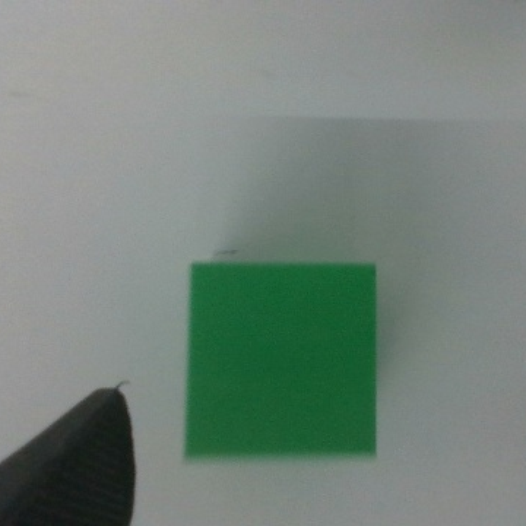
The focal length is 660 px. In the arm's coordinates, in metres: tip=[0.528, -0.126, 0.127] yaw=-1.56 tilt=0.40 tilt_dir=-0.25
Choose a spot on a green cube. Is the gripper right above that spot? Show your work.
Green cube: at (281, 360)
Where the gripper would land: (306, 388)
Gap right in the picture ≈ -0.006 m
Gap up in the picture ≈ 0.008 m
Picture right, in the arm's axes = (cos(yaw), sin(yaw)) = (cos(-1.56), sin(-1.56)) = (0.011, -1.000)
Picture up, in the arm's axes = (-sin(yaw), cos(yaw)) = (1.000, 0.011)
Move = gap right * picture right + gap up * picture up = -0.006 * (0.011, -1.000) + 0.008 * (1.000, 0.011) = (0.008, 0.006) m
New position = tip + move = (0.528, -0.126) + (0.008, 0.006) = (0.536, -0.120) m
Distance to move = sqrt(0.008^2 + 0.006^2) = 0.010 m
Lined up (within 0.02 m)? 0.010 < 0.02, so yes
